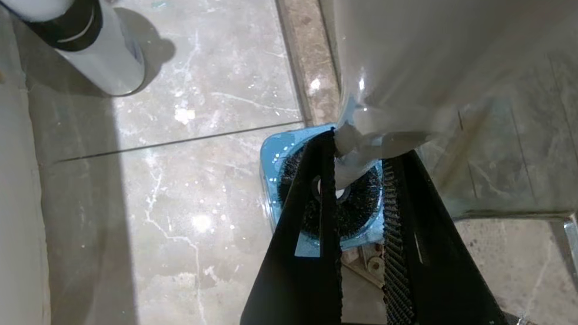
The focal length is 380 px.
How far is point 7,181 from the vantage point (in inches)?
15.62

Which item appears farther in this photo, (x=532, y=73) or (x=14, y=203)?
(x=532, y=73)

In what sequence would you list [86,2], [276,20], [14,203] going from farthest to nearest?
[276,20] → [14,203] → [86,2]

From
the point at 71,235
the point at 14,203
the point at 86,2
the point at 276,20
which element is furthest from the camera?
the point at 276,20

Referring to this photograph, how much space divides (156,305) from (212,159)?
17.8 cm

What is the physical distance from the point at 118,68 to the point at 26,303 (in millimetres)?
249

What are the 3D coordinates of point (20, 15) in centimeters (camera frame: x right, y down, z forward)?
(-18.9, -10.4, 28.6)

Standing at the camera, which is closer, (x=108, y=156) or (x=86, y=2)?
(x=86, y=2)

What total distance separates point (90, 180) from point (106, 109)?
0.277 ft

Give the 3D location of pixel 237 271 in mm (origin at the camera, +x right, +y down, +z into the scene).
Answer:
(-60, 129, 457)

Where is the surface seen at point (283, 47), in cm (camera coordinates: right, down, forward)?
(-0.5, -14.8, 49.9)

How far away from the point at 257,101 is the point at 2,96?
26.6cm

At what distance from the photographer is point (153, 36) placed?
1.583 feet

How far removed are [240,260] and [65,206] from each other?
20.4 centimetres

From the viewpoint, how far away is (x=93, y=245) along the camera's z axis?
0.444 metres

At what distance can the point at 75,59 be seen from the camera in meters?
0.356

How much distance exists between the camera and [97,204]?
17.72 inches

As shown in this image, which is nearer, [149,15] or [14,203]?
[14,203]

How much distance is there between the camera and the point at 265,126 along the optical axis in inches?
18.99

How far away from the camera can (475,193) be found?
0.489m

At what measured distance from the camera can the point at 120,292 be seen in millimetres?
441

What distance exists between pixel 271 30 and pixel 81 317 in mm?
403

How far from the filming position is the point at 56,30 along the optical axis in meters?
0.305
